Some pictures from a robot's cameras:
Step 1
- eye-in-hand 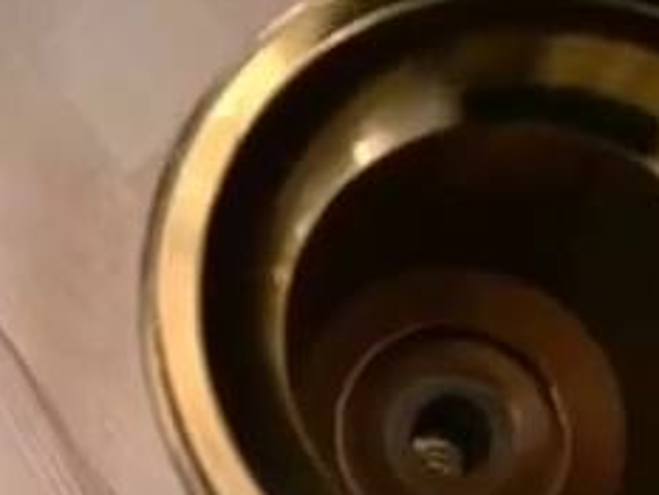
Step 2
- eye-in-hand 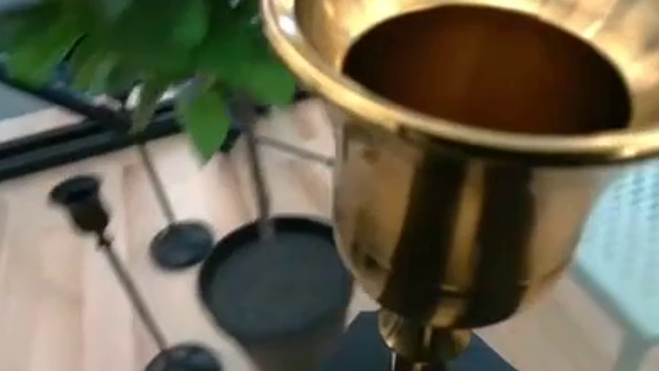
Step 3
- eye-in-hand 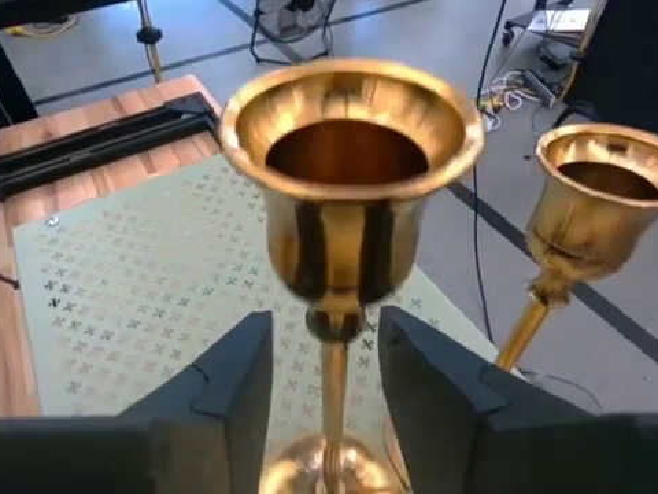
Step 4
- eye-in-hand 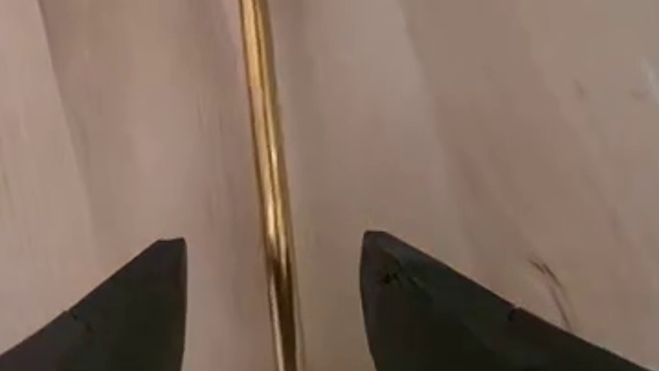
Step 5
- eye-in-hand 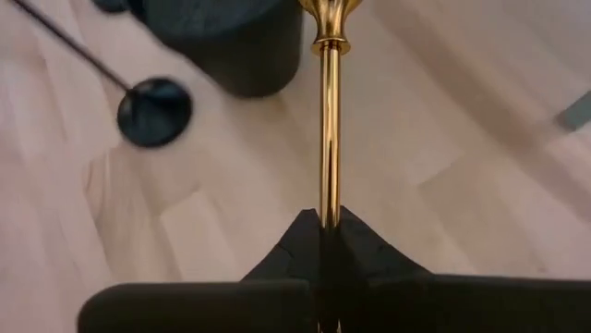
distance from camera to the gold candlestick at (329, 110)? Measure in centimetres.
9.3 cm
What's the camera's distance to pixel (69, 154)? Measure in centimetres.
27.4 cm
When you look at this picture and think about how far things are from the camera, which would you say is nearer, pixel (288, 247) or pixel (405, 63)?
pixel (288, 247)
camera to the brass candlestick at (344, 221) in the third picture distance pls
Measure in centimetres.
6.5 cm
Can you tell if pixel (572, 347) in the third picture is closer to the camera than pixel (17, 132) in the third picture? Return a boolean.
false
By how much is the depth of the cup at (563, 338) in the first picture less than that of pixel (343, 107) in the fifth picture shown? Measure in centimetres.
14.9 cm
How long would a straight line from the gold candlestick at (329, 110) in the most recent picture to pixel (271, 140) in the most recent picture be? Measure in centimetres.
15.8 cm
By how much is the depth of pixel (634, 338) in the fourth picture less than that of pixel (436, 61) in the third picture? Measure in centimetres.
235.6 cm
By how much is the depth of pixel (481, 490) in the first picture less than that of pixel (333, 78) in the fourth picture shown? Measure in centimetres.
5.2 cm
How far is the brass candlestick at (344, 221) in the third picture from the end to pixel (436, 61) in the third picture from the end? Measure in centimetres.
269.3 cm
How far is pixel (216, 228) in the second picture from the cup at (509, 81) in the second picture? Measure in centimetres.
54.7 cm
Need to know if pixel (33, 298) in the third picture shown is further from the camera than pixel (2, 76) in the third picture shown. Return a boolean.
false
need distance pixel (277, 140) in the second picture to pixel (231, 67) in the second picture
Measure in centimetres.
51.7 cm
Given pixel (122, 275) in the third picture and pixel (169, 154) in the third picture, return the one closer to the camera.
pixel (122, 275) in the third picture
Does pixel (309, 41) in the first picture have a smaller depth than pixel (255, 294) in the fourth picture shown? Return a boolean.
true
